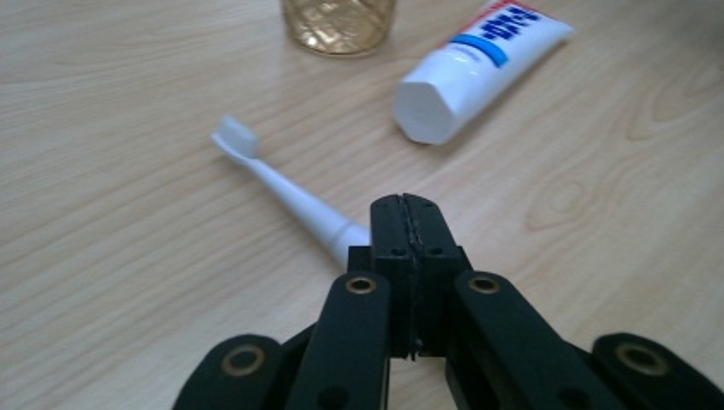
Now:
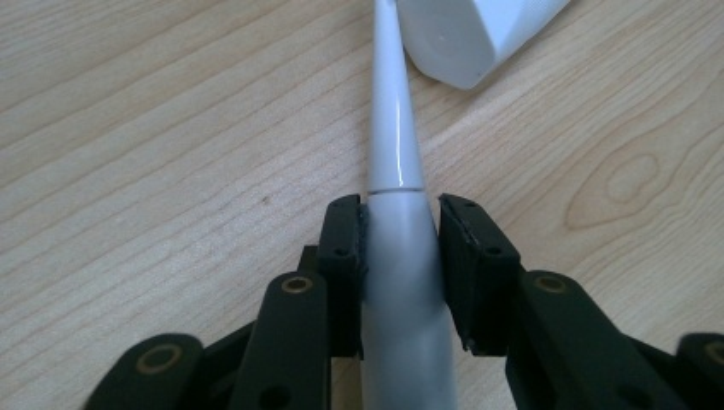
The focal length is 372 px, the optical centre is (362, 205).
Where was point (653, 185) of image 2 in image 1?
[583, 200]
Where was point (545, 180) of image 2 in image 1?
[507, 200]
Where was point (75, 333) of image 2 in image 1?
[186, 310]
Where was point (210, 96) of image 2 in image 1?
[280, 160]
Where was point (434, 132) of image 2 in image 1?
[426, 175]
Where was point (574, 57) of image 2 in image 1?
[510, 129]
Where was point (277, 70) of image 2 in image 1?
[321, 145]
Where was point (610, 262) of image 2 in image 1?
[566, 250]
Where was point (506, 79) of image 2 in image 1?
[468, 143]
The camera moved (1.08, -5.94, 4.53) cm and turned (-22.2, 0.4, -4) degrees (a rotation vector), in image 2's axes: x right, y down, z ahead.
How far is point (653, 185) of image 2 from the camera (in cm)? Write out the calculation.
In image 1: (583, 200)
Lens distortion: small
With the camera's turn undone = (583, 200) rotated by (22.2, -0.4, 4) degrees = (601, 65)
Parallax in y = 65 - 185 = -120 px
Pixels from centre = 65 - 205 = -140 px
Depth = (focal length × move down - pixels from centre × move ahead) / parallax = (372 × (-5.94) - (-140) × 4.53) / (-120) = (-2209.68 - (-634.2)) / (-120) = -1575.48 / (-120) = 13.1 cm
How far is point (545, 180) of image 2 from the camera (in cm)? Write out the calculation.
In image 1: (507, 200)
Lens distortion: small
With the camera's turn undone = (507, 200) rotated by (22.2, -0.4, 4) degrees = (521, 59)
Parallax in y = 59 - 180 = -121 px
Pixels from centre = 59 - 205 = -146 px
Depth = (focal length × move down - pixels from centre × move ahead) / parallax = (372 × (-5.94) - (-146) × 4.53) / (-121) = (-2209.68 - (-661.38)) / (-121) = -1548.3 / (-121) = 12.8 cm
